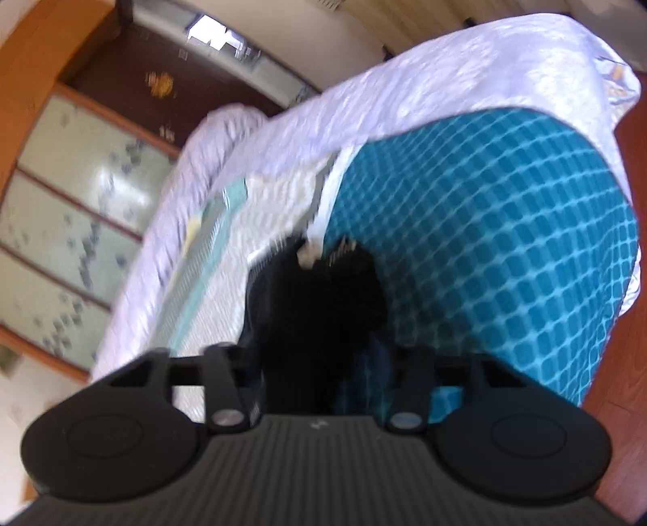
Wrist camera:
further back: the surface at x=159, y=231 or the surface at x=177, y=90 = surface at x=177, y=90
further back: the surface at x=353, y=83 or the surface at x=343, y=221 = surface at x=353, y=83
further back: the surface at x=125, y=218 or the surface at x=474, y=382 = surface at x=125, y=218
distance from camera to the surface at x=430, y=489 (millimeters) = 36
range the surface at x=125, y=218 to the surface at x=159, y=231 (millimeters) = 1240
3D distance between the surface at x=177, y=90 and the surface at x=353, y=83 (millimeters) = 2320
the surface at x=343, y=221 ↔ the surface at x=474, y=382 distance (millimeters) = 182
